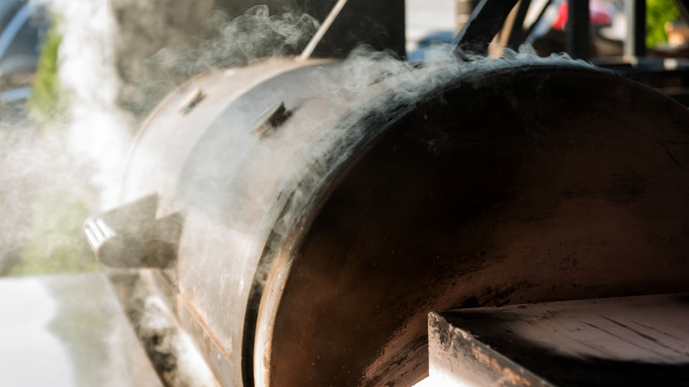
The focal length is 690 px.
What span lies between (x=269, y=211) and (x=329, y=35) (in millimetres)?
1789

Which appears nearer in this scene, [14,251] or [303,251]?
[303,251]

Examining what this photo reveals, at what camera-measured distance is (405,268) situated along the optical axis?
1.57m

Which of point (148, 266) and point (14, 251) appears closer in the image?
point (148, 266)

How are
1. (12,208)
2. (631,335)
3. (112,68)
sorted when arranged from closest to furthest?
(631,335)
(112,68)
(12,208)

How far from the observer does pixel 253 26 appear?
142 inches

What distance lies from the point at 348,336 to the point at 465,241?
13.7 inches

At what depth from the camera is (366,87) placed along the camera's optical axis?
1.88 metres

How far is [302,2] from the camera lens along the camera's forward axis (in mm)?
3455

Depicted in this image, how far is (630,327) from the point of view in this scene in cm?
140

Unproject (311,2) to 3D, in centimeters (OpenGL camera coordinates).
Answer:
(-16, 96, -345)

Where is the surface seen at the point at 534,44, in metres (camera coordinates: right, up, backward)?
(2.28, 1.79, -8.25)

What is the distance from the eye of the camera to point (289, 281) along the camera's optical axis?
1500mm

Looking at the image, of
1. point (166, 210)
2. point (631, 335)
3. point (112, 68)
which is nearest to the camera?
point (631, 335)

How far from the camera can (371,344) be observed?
160 cm

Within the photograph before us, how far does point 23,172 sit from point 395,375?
15.3 feet

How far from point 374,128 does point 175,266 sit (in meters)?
1.07

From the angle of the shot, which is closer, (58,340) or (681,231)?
(681,231)

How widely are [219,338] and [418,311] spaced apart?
1.92 feet

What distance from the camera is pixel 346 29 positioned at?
3377 mm

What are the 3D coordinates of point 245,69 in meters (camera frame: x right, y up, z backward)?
(-0.43, 0.54, -2.99)

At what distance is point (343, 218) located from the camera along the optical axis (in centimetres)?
151

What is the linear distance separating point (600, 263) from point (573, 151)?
287 mm
